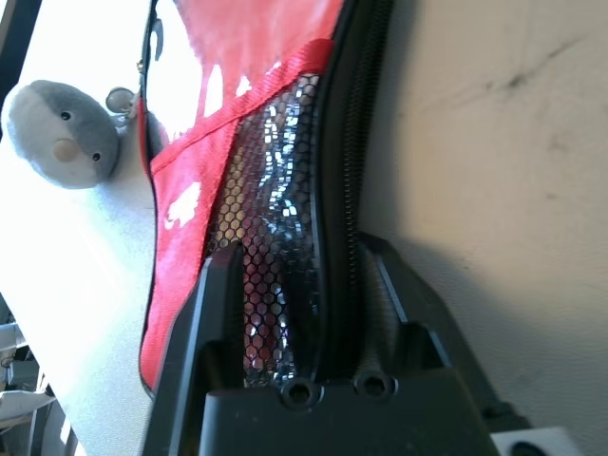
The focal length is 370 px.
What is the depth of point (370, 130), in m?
0.132
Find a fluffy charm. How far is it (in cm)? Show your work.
Position in the image: (62, 133)
Edges: (39, 174), (87, 95)
Span in pixels = sqrt((87 - 39)^2 + (174 - 95)^2) = 92 px
Physical span: about 5.9 cm
Depth = focal length * physical span / span in pixels = 370 * 5.9 / 92 = 23.7 cm
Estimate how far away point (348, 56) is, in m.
0.124
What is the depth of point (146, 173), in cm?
23.4
